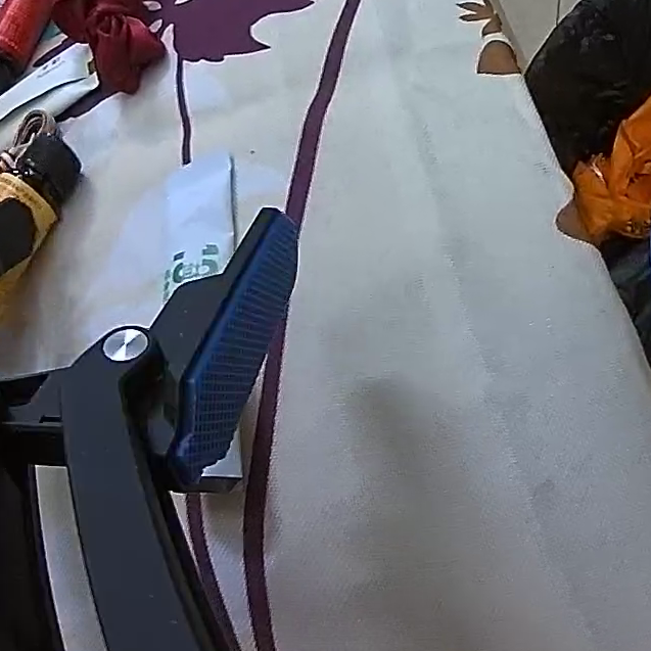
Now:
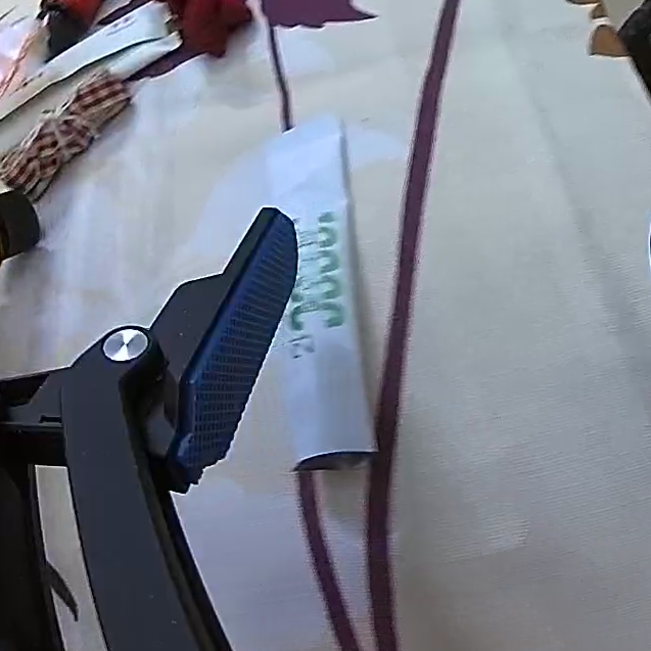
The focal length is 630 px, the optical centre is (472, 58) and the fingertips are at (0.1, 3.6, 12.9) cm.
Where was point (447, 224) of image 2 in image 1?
[323, 255]
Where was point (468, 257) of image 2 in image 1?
[342, 288]
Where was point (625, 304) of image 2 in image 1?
[494, 335]
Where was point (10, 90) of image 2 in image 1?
out of view
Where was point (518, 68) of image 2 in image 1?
[402, 92]
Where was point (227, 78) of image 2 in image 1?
[138, 115]
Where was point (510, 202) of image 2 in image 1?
[384, 233]
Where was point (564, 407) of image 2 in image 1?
[430, 441]
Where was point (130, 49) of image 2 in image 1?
[55, 90]
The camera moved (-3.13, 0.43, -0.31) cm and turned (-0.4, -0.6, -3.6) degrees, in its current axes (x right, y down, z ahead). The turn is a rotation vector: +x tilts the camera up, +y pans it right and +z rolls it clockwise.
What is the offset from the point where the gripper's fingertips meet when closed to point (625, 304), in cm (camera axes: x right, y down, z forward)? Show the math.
In image 1: (494, 335)
Lens distortion: too large to triangulate
Depth by eye ≈ 12.9 cm
Right of the camera ≈ 3.4 cm
Down from the camera ≈ 5.4 cm
From the fingertips = (right, down, depth) - fingertips = (3.4, 5.4, 12.9) - (0.1, 3.6, 12.9) = (3.3, 1.8, 0.0) cm
Between the fingers? maybe
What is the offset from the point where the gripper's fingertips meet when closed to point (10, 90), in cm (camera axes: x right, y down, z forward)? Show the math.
In image 1: out of view, so can't triangulate
Depth by eye ≈ 17.4 cm
Right of the camera ≈ -15.9 cm
Down from the camera ≈ 1.1 cm
From the fingertips = (right, down, depth) - fingertips = (-15.9, 1.1, 17.4) - (0.1, 3.6, 12.9) = (-16.0, -2.5, 4.5) cm
Between the fingers? no
